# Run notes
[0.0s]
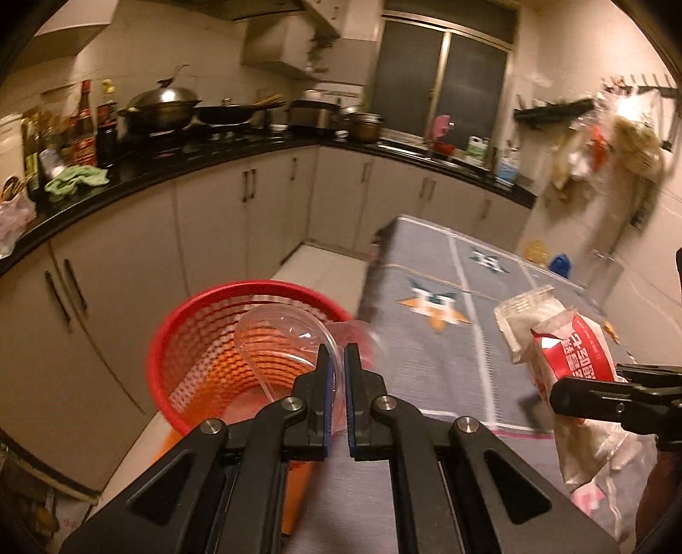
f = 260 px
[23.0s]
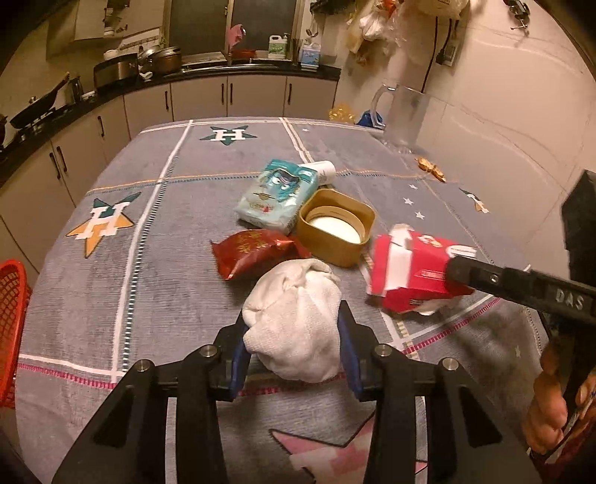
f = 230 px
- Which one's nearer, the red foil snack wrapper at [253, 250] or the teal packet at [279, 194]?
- The red foil snack wrapper
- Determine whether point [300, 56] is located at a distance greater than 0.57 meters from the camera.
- Yes
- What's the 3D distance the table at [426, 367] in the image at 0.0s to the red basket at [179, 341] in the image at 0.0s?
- 0.257 meters
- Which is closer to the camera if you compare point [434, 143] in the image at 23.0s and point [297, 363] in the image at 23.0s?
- Point [297, 363] in the image at 23.0s
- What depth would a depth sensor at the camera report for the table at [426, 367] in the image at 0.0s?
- 0.242 meters
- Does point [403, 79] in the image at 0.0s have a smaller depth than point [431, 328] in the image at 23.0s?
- No
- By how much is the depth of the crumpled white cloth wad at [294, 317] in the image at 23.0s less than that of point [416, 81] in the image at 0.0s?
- 1.456 meters
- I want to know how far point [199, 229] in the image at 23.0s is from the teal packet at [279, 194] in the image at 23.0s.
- 0.083 meters
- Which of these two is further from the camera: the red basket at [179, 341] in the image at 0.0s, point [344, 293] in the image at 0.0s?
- Point [344, 293] in the image at 0.0s
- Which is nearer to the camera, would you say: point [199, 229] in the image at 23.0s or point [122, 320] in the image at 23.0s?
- Point [122, 320] in the image at 23.0s
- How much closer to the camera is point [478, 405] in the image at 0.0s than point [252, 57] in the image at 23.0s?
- 1.131 meters
